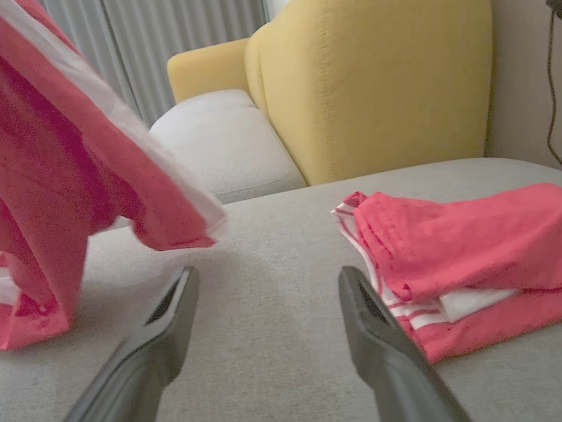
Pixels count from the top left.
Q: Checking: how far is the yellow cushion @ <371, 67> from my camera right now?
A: Close to 59.0 centimetres.
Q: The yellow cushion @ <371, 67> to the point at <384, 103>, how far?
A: Estimated: 6.0 centimetres.
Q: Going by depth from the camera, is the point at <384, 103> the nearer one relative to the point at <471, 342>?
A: no
